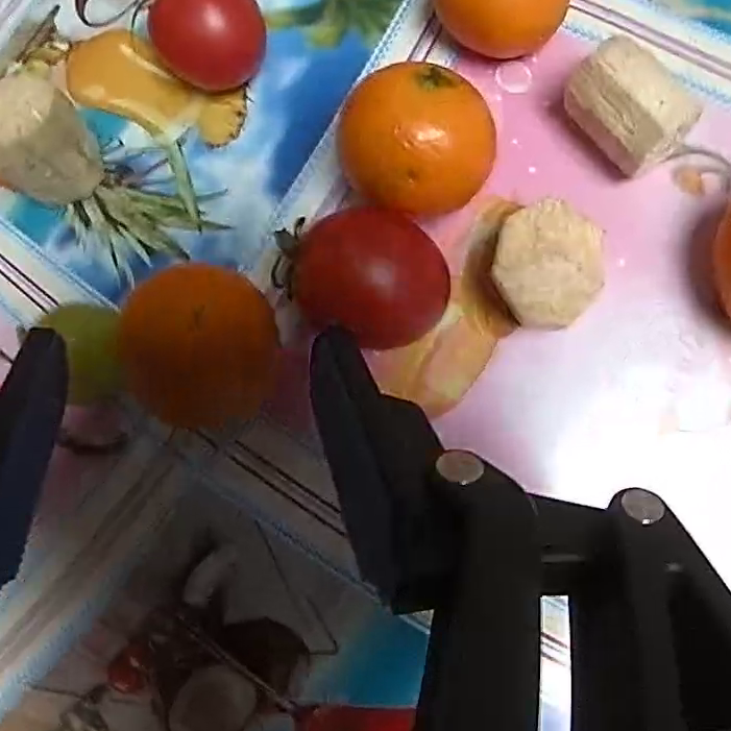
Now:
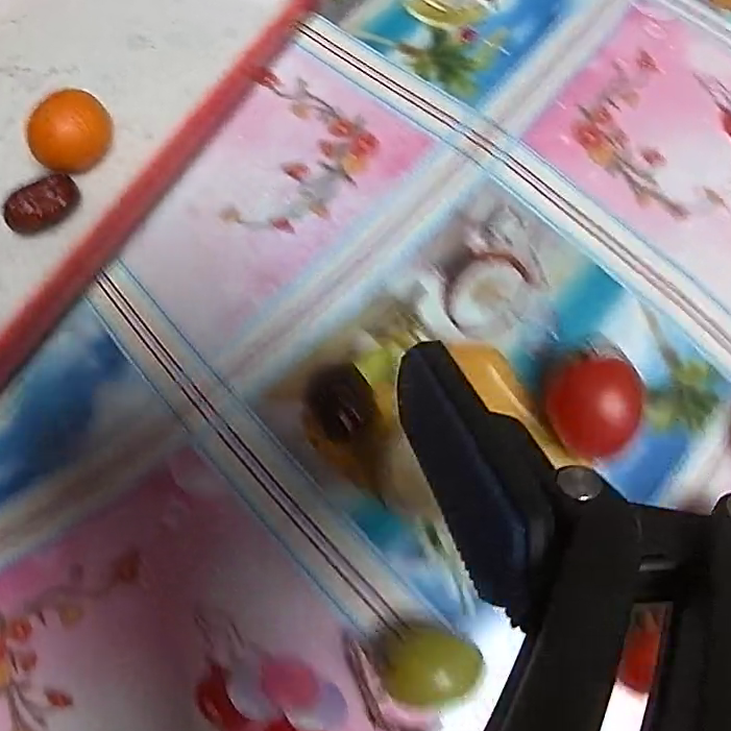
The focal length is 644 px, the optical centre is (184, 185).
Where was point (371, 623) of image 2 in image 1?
[35, 316]
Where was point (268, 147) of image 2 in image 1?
out of view
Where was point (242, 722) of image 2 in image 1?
out of view
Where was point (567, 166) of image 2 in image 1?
out of view
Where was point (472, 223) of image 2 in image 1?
out of view
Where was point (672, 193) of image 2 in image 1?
out of view
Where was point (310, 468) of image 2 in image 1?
out of view
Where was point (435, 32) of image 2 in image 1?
out of view
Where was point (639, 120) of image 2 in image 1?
out of view
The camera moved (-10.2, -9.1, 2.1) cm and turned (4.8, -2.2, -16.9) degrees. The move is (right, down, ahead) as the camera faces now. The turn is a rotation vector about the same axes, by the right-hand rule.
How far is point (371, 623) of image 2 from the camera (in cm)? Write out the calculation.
Same point in image 1: (35, 316)
Lens distortion: too large to triangulate
Depth ≈ 15.4 cm
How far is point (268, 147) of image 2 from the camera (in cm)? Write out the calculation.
Same point in image 1: out of view, so can't triangulate
Depth ≈ 26.5 cm
